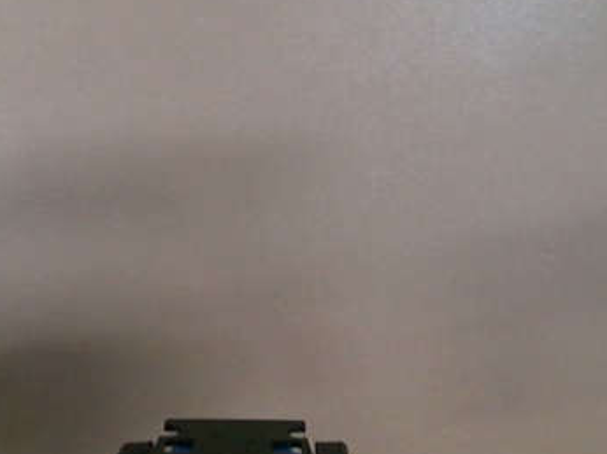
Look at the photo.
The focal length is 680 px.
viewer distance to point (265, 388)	311 millimeters.
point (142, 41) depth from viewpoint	277 millimeters.
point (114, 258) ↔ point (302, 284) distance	83 millimeters.
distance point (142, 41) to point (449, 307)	176 millimeters.
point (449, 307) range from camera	307 millimeters.
